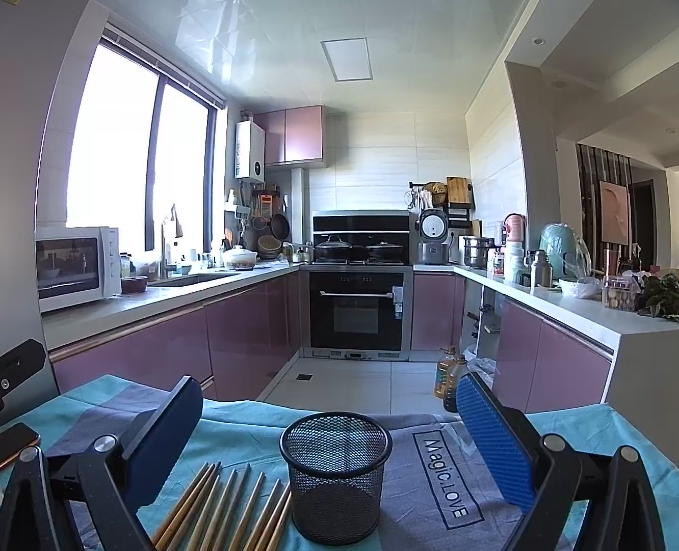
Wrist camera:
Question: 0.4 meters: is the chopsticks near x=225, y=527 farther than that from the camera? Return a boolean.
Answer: False

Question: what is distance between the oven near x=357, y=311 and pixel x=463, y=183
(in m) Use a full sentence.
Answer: The oven near x=357, y=311 and pixel x=463, y=183 are 1.53 meters apart.

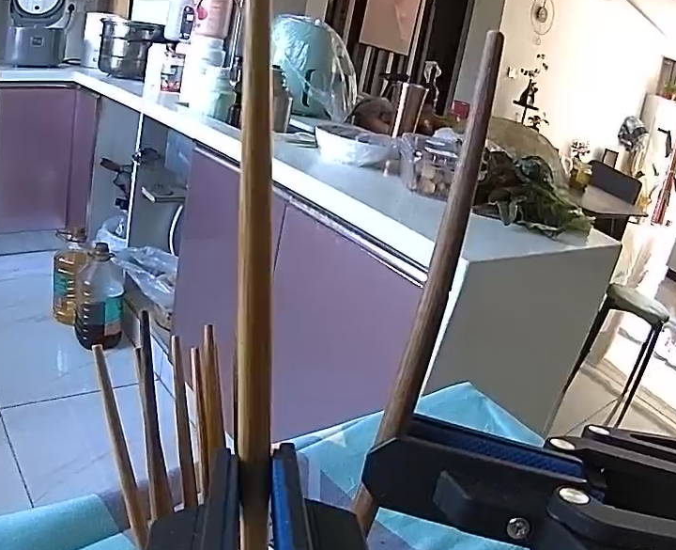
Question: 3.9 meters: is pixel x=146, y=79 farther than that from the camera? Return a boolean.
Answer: False

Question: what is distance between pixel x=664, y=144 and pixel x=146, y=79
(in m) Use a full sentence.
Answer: Pixel x=664, y=144 and pixel x=146, y=79 are 4.52 meters apart.

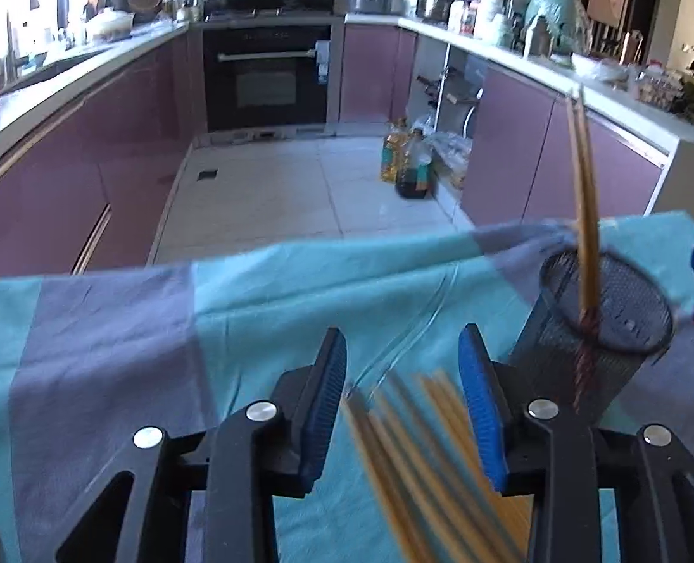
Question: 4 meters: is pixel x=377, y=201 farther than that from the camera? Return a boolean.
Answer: False

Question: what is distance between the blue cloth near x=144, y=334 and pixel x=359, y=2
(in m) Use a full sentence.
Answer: The blue cloth near x=144, y=334 and pixel x=359, y=2 are 2.31 meters apart.

